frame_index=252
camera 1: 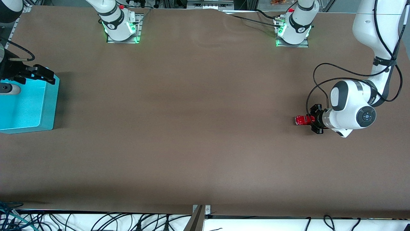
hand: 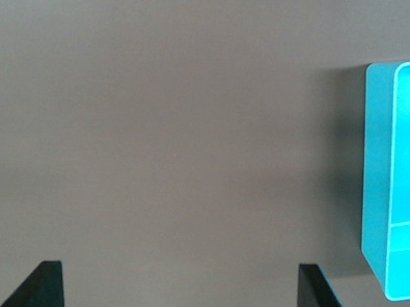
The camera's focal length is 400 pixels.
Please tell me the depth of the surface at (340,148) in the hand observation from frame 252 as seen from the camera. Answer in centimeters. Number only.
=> 58.9
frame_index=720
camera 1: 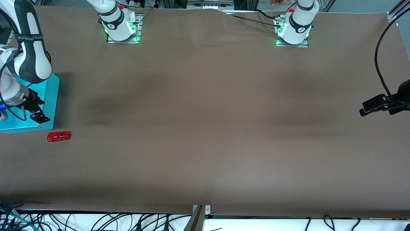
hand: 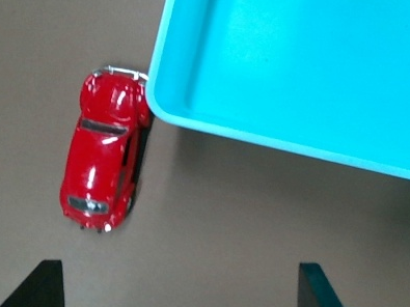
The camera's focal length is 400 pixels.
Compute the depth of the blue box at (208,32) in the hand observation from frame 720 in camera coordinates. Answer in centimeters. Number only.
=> 27.8
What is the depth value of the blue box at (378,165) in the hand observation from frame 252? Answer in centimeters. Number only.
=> 53.7
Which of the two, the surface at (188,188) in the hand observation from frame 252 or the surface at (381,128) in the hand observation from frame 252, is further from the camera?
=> surface at (188,188) in the hand observation from frame 252
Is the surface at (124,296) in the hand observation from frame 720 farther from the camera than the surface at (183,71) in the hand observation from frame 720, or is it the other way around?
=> surface at (124,296) in the hand observation from frame 720
